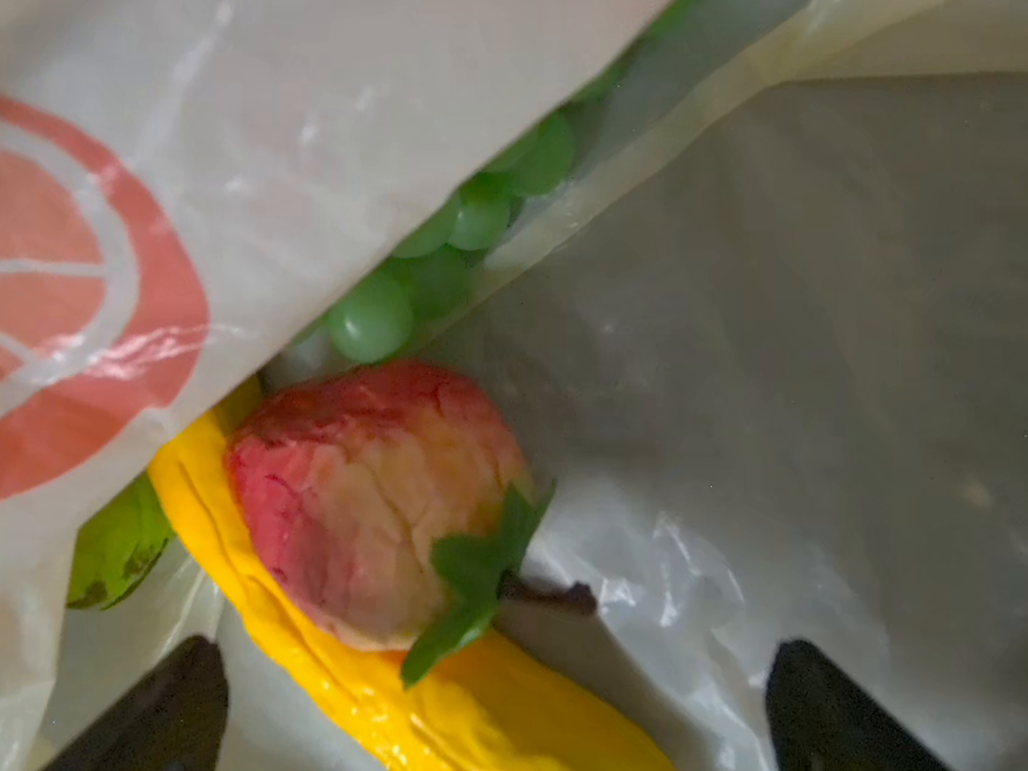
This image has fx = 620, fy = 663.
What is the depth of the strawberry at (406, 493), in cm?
11.0
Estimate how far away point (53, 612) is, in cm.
12.7
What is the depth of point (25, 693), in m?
0.13
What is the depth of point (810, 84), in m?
0.12
